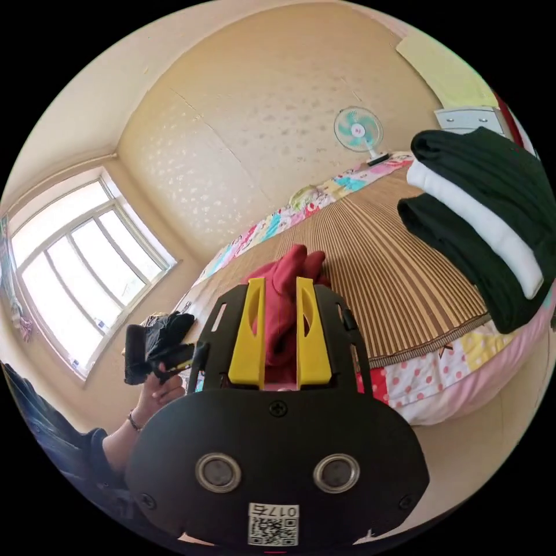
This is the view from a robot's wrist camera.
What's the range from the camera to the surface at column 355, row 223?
around 0.51 metres
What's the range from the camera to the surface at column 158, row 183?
around 1.61 metres
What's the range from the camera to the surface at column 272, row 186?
around 1.55 metres
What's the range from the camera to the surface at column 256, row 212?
around 1.76 metres
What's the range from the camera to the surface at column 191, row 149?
around 1.34 metres
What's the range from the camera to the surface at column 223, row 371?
around 0.06 metres
